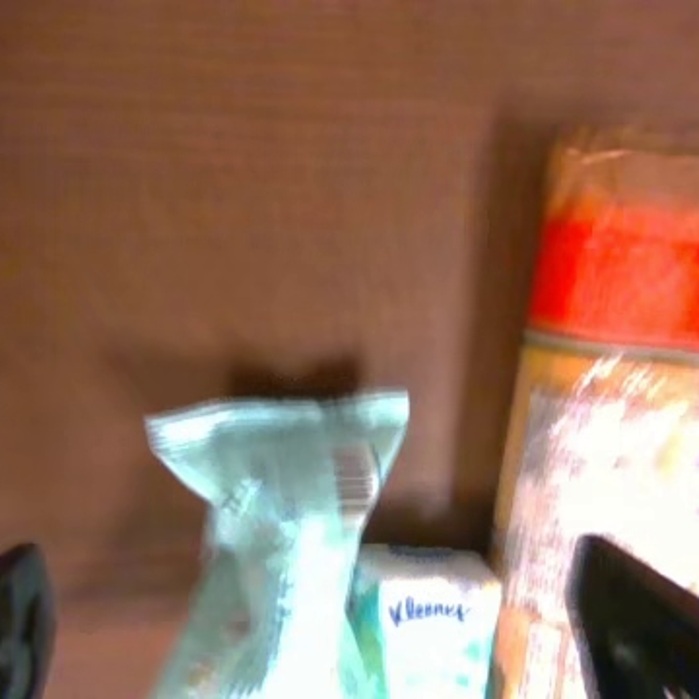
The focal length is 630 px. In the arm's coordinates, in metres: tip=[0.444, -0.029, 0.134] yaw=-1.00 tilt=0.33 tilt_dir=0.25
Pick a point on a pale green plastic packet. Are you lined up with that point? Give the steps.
Pale green plastic packet: pixel (284, 463)
Going straight down, the gripper lands at: (275, 400)
Gap right in the image ≈ 0.003 m
Gap up in the image ≈ -0.018 m
Image right, in the arm's axes = (cos(yaw), sin(yaw)) = (cos(-1.00), sin(-1.00)) = (0.540, -0.841)
Image up, in the arm's axes = (-sin(yaw), cos(yaw)) = (0.841, 0.540)
Move = gap right · image right + gap up · image up = 0.003 · (0.540, -0.841) + (-0.018) · (0.841, 0.540) = (-0.014, -0.012) m
Goal = tip + move = (0.444, -0.029) + (-0.014, -0.012) = (0.430, -0.041) m
Length of the move = √((-0.014)² + (-0.012)²) = 0.018 m
Lined up (within 0.02 m)? 0.018 < 0.02, so yes
